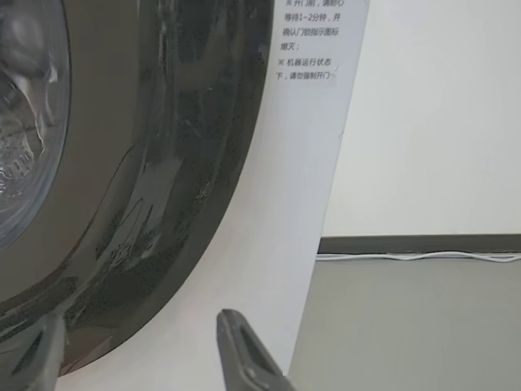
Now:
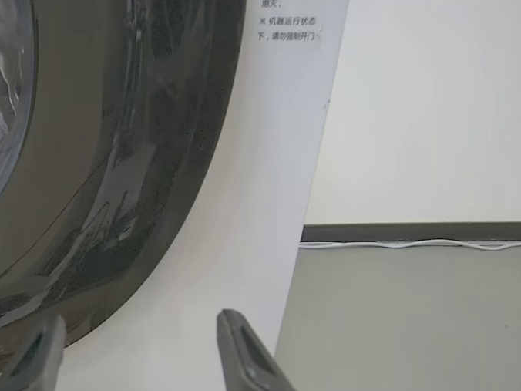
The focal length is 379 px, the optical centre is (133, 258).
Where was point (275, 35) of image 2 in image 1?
[293, 74]
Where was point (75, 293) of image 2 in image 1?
[103, 310]
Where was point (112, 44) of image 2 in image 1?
[145, 87]
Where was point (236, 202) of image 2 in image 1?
[255, 224]
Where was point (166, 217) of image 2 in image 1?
[191, 241]
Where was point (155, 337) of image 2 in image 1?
[174, 351]
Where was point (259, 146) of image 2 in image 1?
[277, 174]
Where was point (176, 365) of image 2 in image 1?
[194, 378]
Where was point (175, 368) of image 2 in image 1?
[193, 381]
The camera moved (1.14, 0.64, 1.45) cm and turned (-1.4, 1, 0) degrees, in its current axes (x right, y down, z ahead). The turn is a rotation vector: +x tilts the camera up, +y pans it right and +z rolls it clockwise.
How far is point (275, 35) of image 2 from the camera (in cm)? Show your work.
Match in image 1: (293, 74)
Lens distortion: small
Corrected for the turn = (293, 74) rotated by (1.4, -1, 0) degrees = (287, 64)
Disparity in y = 64 − 35 = 29 px
Pixels from centre = 64 − 258 = -194 px
Depth = (focal length × move down − pixels from centre × move ahead) ÷ disparity = (379 × 0.64 − (-194) × 1.45) ÷ 29 = (242.56 − (-281.3)) ÷ 29 = 523.86 ÷ 29 = 18.1 cm
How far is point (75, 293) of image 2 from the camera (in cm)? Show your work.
Match in image 1: (103, 310)
Lens distortion: small
Corrected for the turn = (103, 310) rotated by (1.4, -1, 0) degrees = (96, 301)
Disparity in x = 96 − 75 = 21 px
Pixels from centre = 96 − 133 = -37 px
Depth = (focal length × move right − pixels from centre × move ahead) ÷ disparity = (379 × 1.14 − (-37) × 1.45) ÷ 21 = (432.06 − (-53.65)) ÷ 21 = 485.71 ÷ 21 = 23.1 cm
